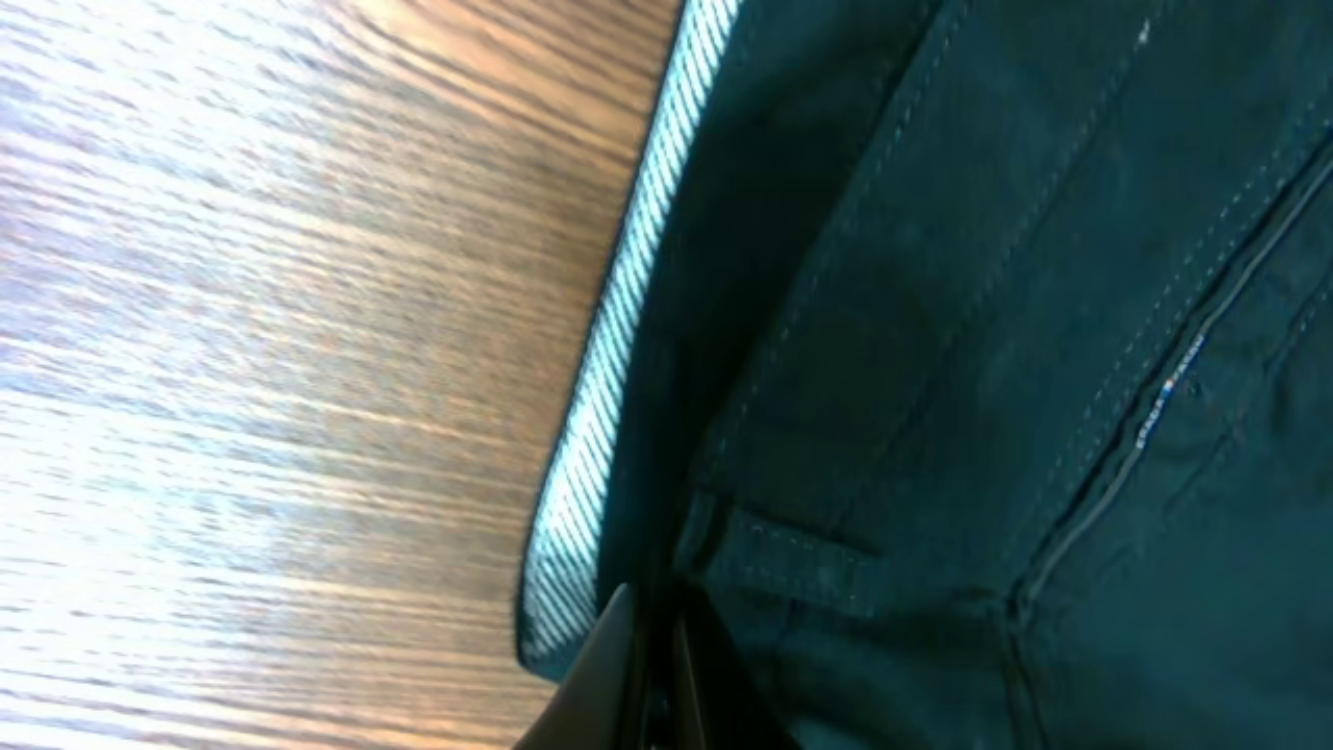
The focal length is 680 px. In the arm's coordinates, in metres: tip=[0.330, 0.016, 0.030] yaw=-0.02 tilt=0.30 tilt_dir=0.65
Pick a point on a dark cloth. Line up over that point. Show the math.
Dark cloth: pixel (973, 448)
Where the gripper would land: (617, 502)
Offset right in the picture ~ 0.082 m
Offset up in the picture ~ 0.002 m
Picture right, in the arm's axes = (cos(yaw), sin(yaw)) = (cos(-0.02), sin(-0.02)) = (1.000, -0.020)
Picture up, in the arm's axes = (-sin(yaw), cos(yaw)) = (0.020, 1.000)
Move = offset right * picture right + offset up * picture up = 0.082 * (1.000, -0.020) + 0.002 * (0.020, 1.000) = (0.082, 0.000) m
New position = tip + move = (0.330, 0.016) + (0.082, 0.000) = (0.412, 0.016) m
Length of the move = sqrt(0.082**2 + 0.000**2) = 0.082 m
Already lined up (within 0.02 m)? 0.082 >= 0.02, so no
